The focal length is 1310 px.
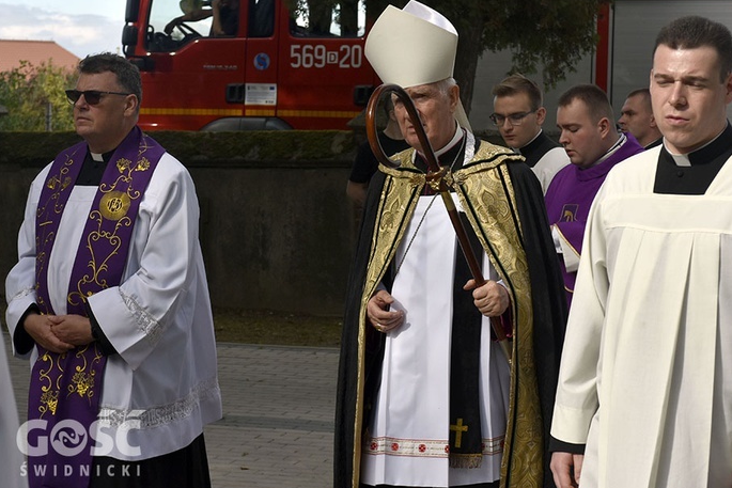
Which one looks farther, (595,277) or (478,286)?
(478,286)

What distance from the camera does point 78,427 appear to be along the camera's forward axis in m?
4.78

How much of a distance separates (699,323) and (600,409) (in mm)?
377

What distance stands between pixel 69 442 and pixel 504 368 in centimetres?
163

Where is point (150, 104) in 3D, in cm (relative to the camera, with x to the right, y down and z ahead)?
(-235, -152, 1430)

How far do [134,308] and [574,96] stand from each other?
2.14 meters

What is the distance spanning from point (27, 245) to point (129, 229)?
0.53m

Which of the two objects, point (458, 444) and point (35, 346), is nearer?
point (458, 444)

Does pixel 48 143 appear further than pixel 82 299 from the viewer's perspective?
Yes

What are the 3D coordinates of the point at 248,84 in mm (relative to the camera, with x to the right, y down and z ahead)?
(-1239, -1678, 13851)

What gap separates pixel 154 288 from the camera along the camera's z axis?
4.71 meters

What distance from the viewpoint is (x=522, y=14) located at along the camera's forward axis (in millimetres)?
11508

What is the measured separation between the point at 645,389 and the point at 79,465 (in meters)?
2.32

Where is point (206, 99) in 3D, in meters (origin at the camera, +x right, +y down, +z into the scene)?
(-1.70, -1.54, 14.05)

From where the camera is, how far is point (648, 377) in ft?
10.6

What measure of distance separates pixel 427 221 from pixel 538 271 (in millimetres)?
404

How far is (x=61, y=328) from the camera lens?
4768 mm

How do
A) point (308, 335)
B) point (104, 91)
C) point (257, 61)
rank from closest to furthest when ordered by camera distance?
point (104, 91) < point (308, 335) < point (257, 61)

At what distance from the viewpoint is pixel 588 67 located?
14086mm

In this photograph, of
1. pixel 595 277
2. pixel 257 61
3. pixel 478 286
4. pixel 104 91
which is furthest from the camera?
pixel 257 61

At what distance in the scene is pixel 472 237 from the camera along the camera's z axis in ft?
14.2

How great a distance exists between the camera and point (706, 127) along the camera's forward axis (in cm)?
326

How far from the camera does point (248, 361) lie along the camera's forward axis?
10119 mm
